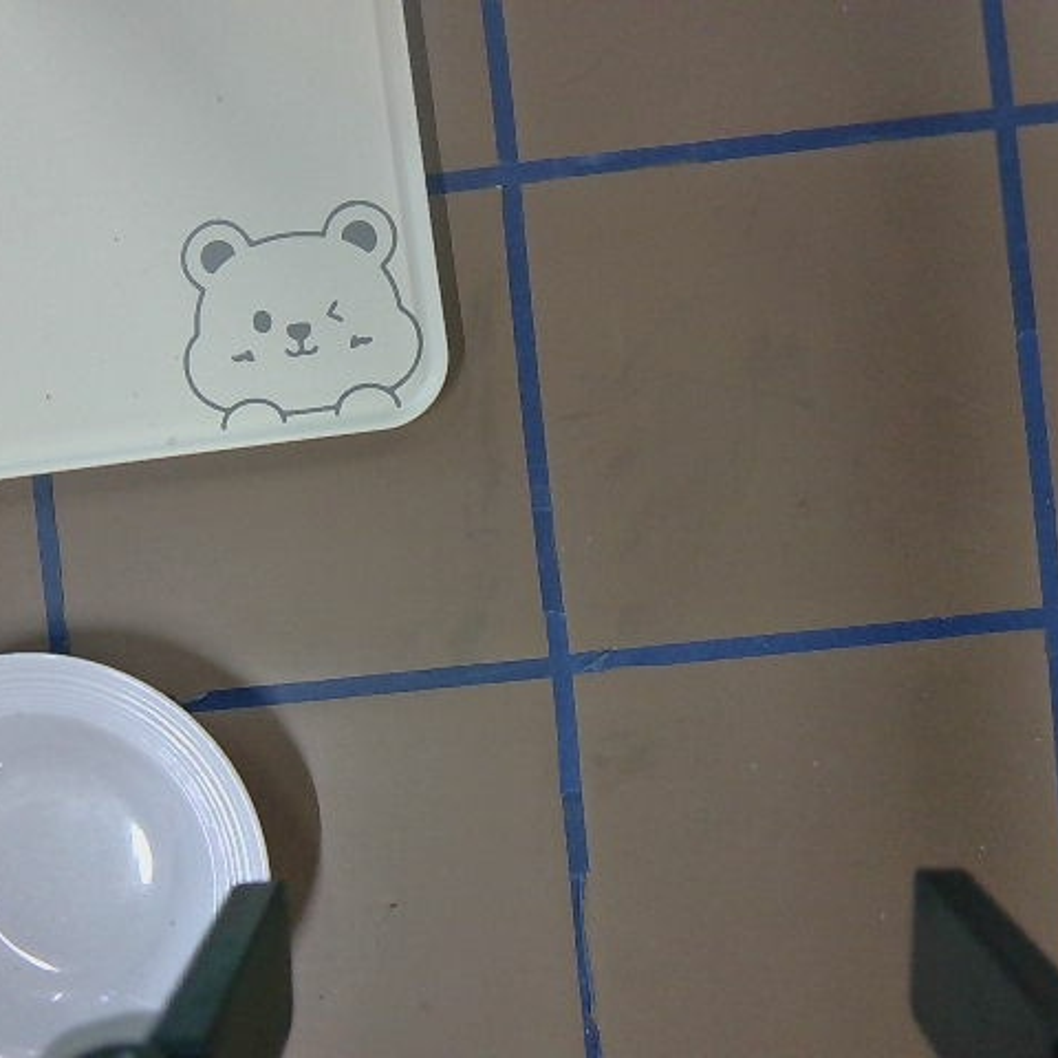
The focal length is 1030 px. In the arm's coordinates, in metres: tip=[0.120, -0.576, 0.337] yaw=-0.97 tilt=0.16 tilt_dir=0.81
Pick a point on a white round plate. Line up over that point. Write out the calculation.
White round plate: pixel (36, 836)
Where the gripper would land: (569, 676)
Error right in the picture: about -0.263 m
Error up in the picture: about -0.074 m
Picture right, in the arm's axes = (cos(yaw), sin(yaw)) = (cos(-0.97), sin(-0.97)) = (0.565, -0.825)
Picture up, in the arm's axes = (-sin(yaw), cos(yaw)) = (0.825, 0.565)
Move = error right * picture right + error up * picture up = -0.263 * (0.565, -0.825) + (-0.074) * (0.825, 0.565) = (-0.210, 0.175) m
Target = tip + move = (0.120, -0.576) + (-0.210, 0.175) = (-0.090, -0.401) m
Distance to move = sqrt((-0.210)^2 + 0.175^2) = 0.273 m
Lined up to begin with (within 0.02 m)? 0.273 >= 0.02, so no
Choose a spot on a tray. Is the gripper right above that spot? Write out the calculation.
Tray: pixel (120, 230)
Where the gripper would land: (569, 676)
Error right in the picture: about -0.214 m
Error up in the picture: about 0.222 m
Picture right, in the arm's axes = (cos(yaw), sin(yaw)) = (cos(-0.97), sin(-0.97)) = (0.565, -0.825)
Picture up, in the arm's axes = (-sin(yaw), cos(yaw)) = (0.825, 0.565)
Move = error right * picture right + error up * picture up = -0.214 * (0.565, -0.825) + 0.222 * (0.825, 0.565) = (0.062, 0.302) m
Target = tip + move = (0.120, -0.576) + (0.062, 0.302) = (0.182, -0.274) m
Distance to move = sqrt(0.062^2 + 0.302^2) = 0.308 m
Lined up (within 0.02 m)? 0.308 >= 0.02, so no
